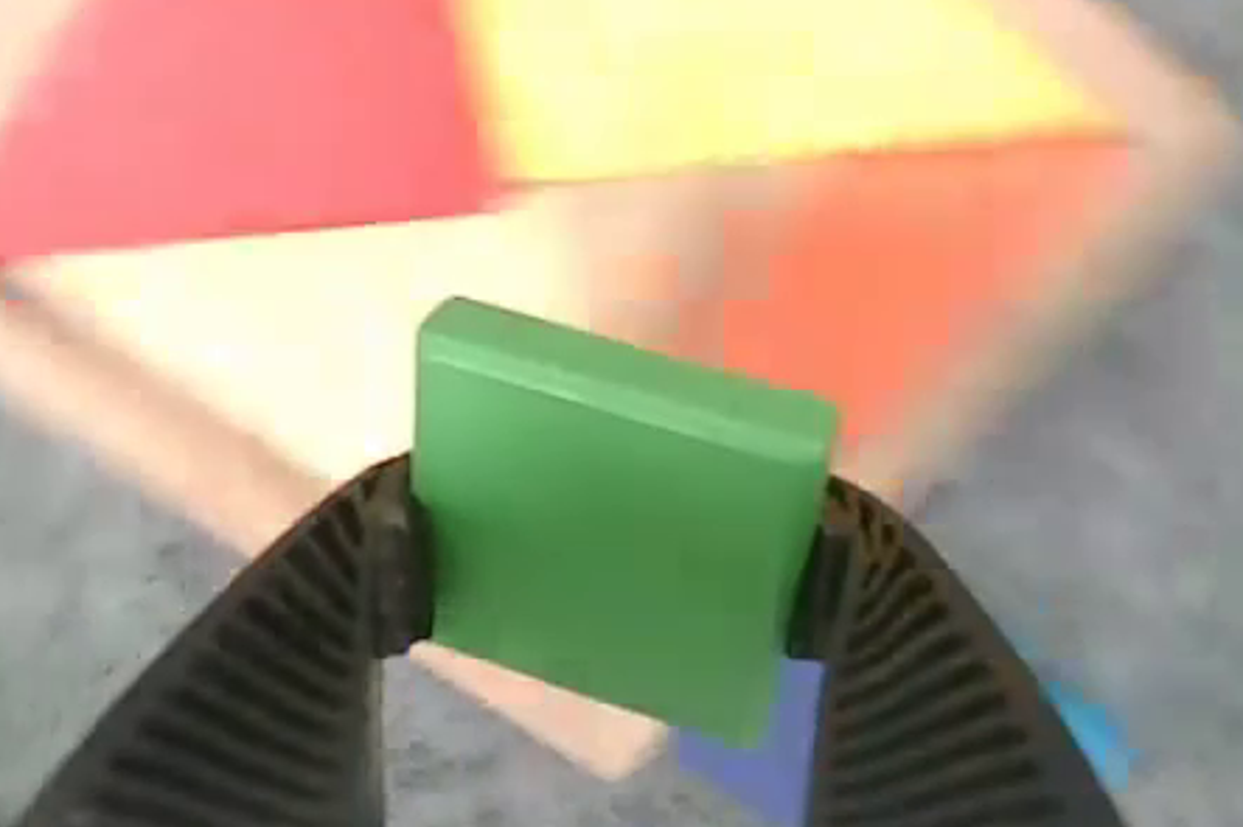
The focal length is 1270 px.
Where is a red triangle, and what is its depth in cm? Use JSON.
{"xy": [899, 264], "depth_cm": 15.6}
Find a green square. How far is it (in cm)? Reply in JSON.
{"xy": [618, 494], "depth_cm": 10.8}
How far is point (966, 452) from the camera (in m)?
0.174
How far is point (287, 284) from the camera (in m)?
0.159
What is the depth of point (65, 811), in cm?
8.0
